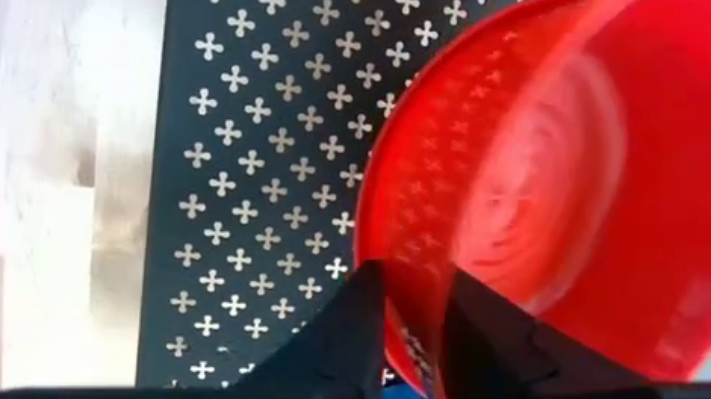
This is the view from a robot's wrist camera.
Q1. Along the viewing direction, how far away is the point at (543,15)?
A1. 10.3 cm from the camera.

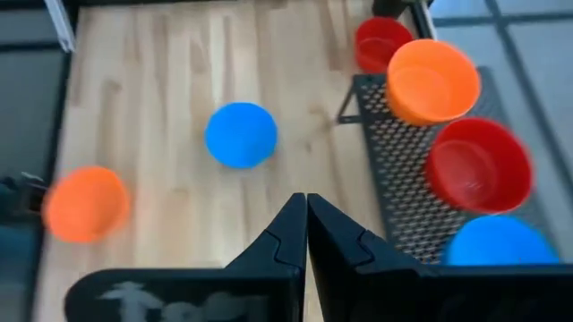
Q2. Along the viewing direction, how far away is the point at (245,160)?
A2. 51.6 cm from the camera.

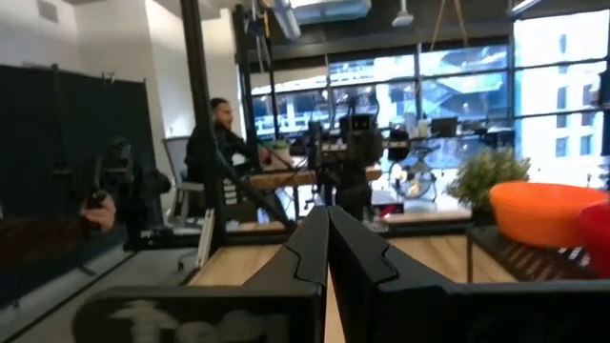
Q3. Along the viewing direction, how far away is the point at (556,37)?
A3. 440.1 cm from the camera.

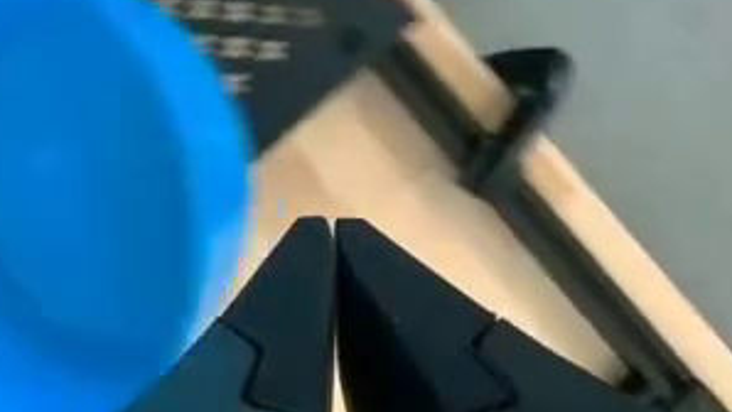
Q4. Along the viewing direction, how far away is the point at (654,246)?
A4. 133.6 cm from the camera.

